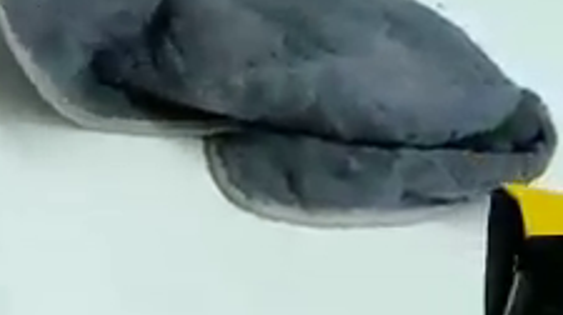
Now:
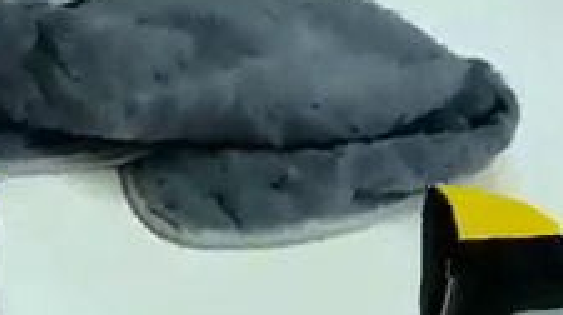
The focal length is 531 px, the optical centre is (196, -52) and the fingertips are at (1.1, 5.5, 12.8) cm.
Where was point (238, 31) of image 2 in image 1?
[324, 28]
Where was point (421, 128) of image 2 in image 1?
[469, 145]
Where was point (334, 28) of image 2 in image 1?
[407, 40]
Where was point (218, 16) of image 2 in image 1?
[307, 10]
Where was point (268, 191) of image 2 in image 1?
[331, 178]
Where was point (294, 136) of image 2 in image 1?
[360, 133]
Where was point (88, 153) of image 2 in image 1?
[181, 121]
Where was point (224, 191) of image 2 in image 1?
[294, 172]
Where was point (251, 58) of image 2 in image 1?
[332, 55]
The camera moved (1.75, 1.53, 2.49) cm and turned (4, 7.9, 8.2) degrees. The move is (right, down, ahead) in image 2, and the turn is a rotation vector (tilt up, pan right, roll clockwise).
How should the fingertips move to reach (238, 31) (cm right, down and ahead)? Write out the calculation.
In image 1: (324, 28)
Lens distortion: too large to triangulate
Depth by eye ≈ 24.8 cm
Right of the camera = (x - centre x) · depth / focal length = (238 - 196) · 24.8 / 531 = 2.0 cm
Down from the camera = (y - centre y) · depth / focal length = (31 - (-52)) · 24.8 / 531 = 3.9 cm
Offset = (right, down, depth) - fingertips = (2.0, 3.9, 24.8) - (1.1, 5.5, 12.8) = (0.9, -1.6, 12.0) cm
Between the fingers? no
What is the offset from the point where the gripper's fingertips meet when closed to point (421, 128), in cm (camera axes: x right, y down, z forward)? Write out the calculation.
In image 1: (469, 145)
Lens distortion: too large to triangulate
Depth by eye ≈ 21.5 cm
Right of the camera ≈ 10.2 cm
Down from the camera ≈ 8.2 cm
Offset = (right, down, depth) - fingertips = (10.2, 8.2, 21.5) - (1.1, 5.5, 12.8) = (9.1, 2.7, 8.7) cm
Between the fingers? no
